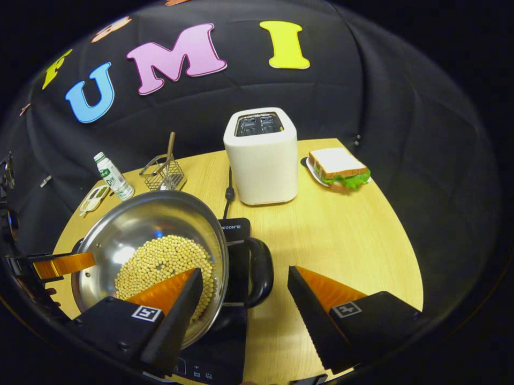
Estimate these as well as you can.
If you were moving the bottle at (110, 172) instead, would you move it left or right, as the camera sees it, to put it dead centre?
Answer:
Right
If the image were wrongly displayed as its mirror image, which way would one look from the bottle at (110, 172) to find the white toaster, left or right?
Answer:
Left
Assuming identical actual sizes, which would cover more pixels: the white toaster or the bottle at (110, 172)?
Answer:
The white toaster
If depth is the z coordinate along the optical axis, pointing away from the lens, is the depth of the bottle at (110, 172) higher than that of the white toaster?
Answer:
Yes
